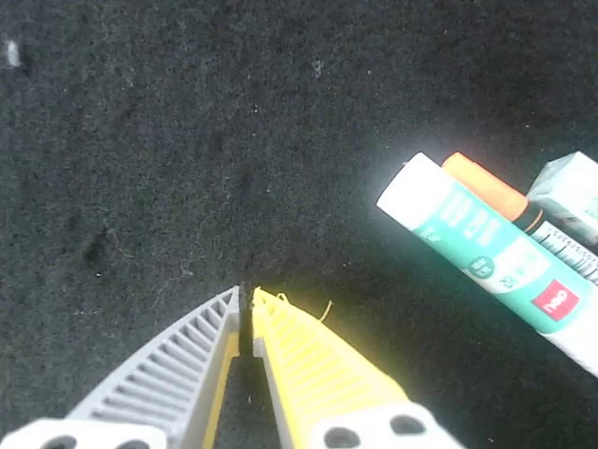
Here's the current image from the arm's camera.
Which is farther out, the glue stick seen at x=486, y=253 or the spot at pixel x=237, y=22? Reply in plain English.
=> Of the glue stick seen at x=486, y=253 and the spot at pixel x=237, y=22, the more distant from the viewpoint is the spot at pixel x=237, y=22.
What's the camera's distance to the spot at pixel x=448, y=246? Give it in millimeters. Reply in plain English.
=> The distance between the lens and the spot at pixel x=448, y=246 is 124 mm.
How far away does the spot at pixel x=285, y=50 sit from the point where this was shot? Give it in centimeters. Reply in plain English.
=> Looking through the camera, the spot at pixel x=285, y=50 is about 14.4 cm away.
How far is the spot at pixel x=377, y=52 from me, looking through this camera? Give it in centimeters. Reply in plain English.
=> From the lens, the spot at pixel x=377, y=52 is about 14.2 cm away.
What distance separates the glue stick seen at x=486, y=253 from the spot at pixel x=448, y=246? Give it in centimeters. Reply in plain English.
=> The distance separating the glue stick seen at x=486, y=253 and the spot at pixel x=448, y=246 is roughly 1.0 cm.
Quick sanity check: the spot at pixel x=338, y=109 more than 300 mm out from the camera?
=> Nope.
